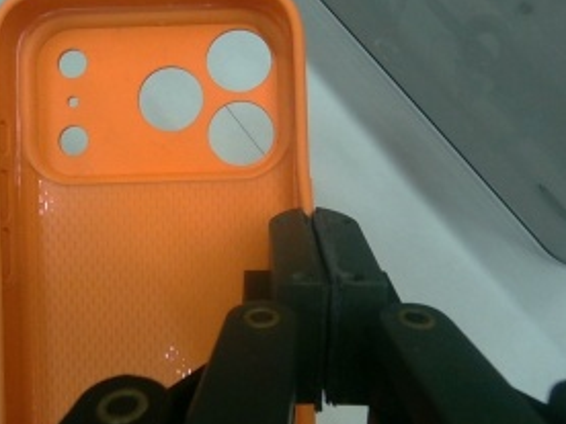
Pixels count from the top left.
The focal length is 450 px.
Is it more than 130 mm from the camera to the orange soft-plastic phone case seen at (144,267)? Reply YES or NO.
NO.
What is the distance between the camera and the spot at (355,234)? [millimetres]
87
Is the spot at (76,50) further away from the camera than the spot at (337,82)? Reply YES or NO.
NO.
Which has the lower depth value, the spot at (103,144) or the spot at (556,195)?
spot at (103,144)
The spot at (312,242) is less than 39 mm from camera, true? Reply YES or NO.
NO.
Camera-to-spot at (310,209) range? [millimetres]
94
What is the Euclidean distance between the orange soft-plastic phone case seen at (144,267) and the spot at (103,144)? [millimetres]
28
